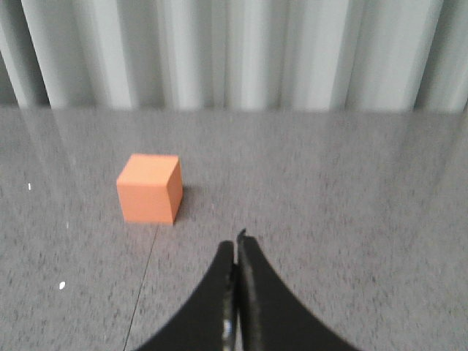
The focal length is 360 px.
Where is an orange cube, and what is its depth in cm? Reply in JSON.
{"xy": [149, 188], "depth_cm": 41.0}
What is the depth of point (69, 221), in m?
0.443
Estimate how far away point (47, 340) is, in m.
0.320
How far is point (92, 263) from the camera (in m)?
0.390
